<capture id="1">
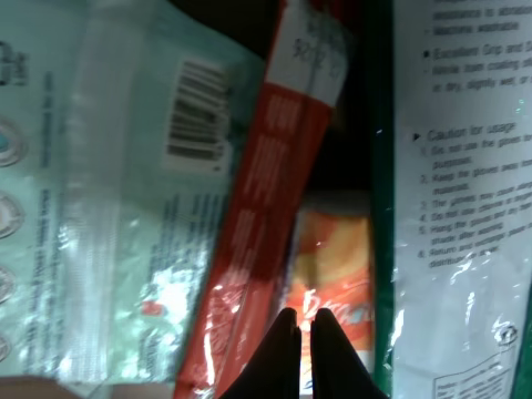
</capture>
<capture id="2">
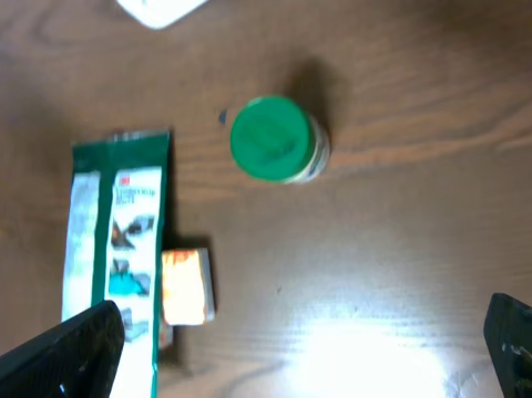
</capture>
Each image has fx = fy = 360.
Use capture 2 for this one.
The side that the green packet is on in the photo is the left.
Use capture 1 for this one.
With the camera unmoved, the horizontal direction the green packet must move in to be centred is right.
